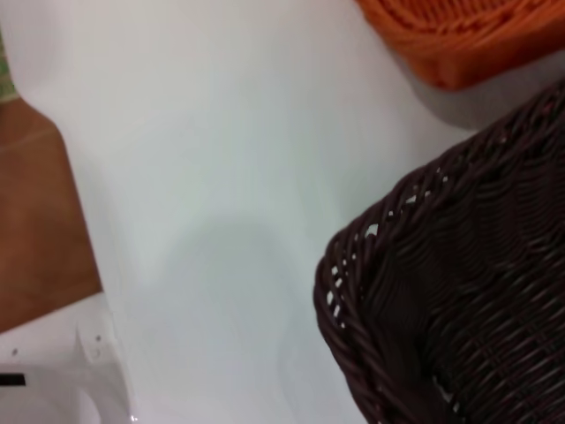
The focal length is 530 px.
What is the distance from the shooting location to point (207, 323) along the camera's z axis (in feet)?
1.088

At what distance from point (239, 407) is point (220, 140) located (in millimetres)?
168

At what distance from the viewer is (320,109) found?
34.9cm

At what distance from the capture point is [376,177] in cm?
33.3

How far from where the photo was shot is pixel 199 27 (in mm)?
377

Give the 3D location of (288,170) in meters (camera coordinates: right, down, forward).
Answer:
(0.000, -0.027, 0.343)

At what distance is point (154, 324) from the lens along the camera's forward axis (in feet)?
1.103

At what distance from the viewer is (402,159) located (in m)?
0.334

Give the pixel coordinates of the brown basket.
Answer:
[458, 300]

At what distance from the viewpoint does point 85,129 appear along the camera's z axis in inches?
14.60

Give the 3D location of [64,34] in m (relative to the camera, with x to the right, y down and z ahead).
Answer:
(-0.163, -0.129, 0.391)

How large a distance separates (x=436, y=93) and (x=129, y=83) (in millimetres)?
208

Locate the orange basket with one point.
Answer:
(458, 35)

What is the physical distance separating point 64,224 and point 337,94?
0.200 meters

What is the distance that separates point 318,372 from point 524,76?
0.220 meters

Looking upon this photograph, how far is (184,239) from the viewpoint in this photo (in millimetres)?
345
